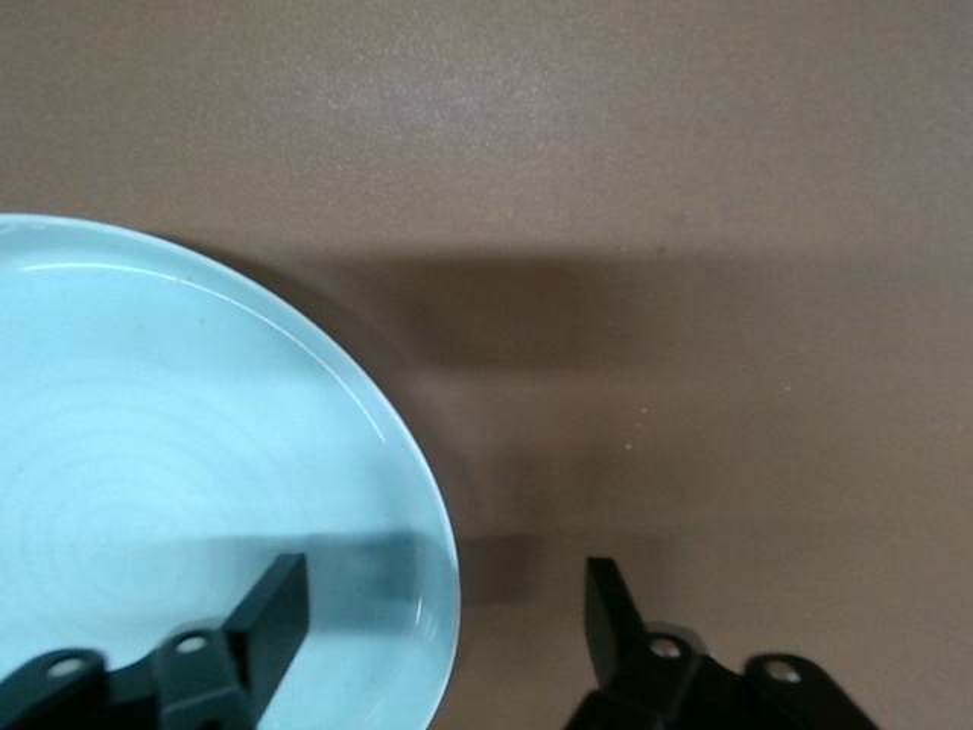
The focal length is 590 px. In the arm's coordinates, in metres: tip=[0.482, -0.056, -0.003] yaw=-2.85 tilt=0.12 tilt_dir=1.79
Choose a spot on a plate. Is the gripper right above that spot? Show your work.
Plate: pixel (190, 434)
Going straight down, the gripper lands at: (451, 581)
Gap right in the picture: about -0.066 m
Gap up in the picture: about 0.045 m
Picture right, in the arm's axes = (cos(yaw), sin(yaw)) = (cos(-2.85), sin(-2.85)) = (-0.958, -0.287)
Picture up, in the arm's axes = (-sin(yaw), cos(yaw)) = (0.287, -0.958)
Move = gap right * picture right + gap up * picture up = -0.066 * (-0.958, -0.287) + 0.045 * (0.287, -0.958) = (0.076, -0.024) m
New position = tip + move = (0.482, -0.056) + (0.076, -0.024) = (0.558, -0.080) m
Distance to move = sqrt(0.076^2 + (-0.024)^2) = 0.080 m
Lined up (within 0.02 m)? 0.080 >= 0.02, so no
